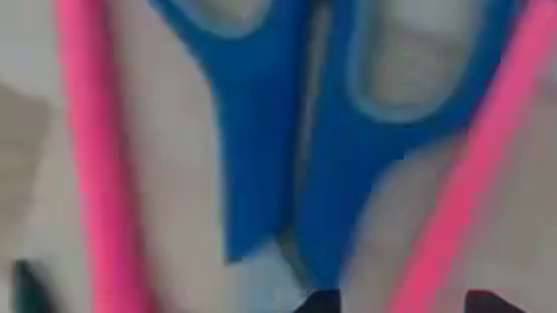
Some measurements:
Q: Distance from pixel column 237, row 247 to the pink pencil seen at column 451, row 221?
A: 0.044 meters
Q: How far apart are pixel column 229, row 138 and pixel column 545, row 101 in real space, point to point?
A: 0.060 meters
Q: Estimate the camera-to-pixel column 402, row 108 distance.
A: 0.124 meters
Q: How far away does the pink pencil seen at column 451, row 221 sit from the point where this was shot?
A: 0.121 meters
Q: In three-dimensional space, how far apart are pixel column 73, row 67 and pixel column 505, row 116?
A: 0.087 meters
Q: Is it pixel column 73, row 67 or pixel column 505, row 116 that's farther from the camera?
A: Pixel column 73, row 67
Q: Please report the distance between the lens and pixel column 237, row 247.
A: 0.136 meters
